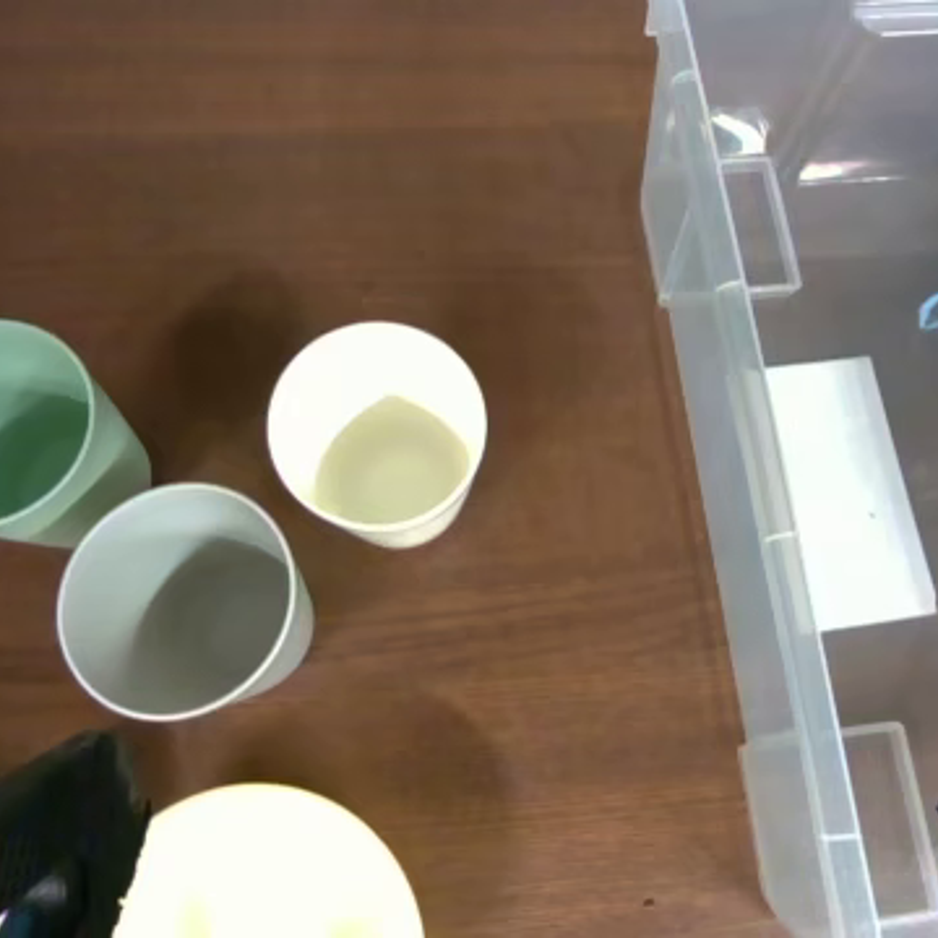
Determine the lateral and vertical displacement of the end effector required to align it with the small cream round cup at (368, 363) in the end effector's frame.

It's 7.1 centimeters to the left and 3.4 centimeters down.

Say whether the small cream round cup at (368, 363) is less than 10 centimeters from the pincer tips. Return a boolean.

false

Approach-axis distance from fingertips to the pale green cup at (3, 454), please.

About 24.5 centimeters along the axis.

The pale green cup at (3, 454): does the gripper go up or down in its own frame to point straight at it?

To aim directly at the pale green cup at (3, 454), the end effector must shift, in its own frame, down.

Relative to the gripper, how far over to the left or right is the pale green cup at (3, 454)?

22.8 centimeters to the left or so.

